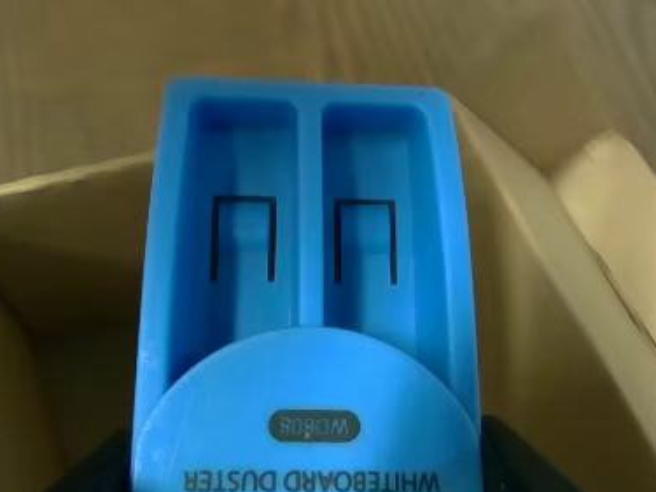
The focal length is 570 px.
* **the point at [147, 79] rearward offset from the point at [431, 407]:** 18.6 cm.
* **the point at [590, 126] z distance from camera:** 32.1 cm.
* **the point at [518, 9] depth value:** 35.2 cm.
